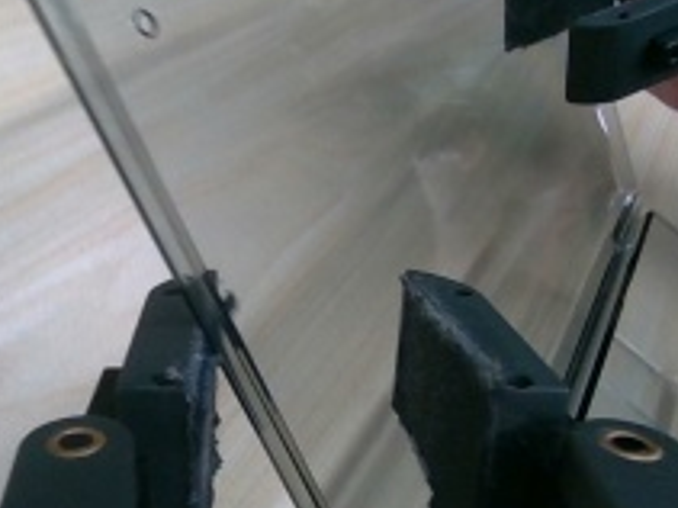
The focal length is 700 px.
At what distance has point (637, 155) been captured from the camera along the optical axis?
36.6cm

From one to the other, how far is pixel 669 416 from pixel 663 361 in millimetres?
22

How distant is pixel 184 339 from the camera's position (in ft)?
0.269

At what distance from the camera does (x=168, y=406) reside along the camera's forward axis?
0.231 feet

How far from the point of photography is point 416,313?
0.092m

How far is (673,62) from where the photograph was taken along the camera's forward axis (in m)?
0.199

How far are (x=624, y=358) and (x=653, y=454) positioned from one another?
0.679 ft

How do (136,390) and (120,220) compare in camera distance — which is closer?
(136,390)

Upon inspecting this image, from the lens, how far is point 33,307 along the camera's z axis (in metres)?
0.163

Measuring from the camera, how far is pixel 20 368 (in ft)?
0.500

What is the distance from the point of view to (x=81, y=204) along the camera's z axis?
0.617 ft

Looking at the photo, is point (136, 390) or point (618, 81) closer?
point (136, 390)

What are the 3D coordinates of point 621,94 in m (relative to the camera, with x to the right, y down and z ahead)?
(0.074, -0.042, 0.199)

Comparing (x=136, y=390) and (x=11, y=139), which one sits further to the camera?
(x=11, y=139)

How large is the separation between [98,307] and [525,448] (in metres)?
0.127

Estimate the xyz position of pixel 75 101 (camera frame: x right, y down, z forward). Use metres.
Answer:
(-0.082, -0.047, 0.209)

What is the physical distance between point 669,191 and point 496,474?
324mm
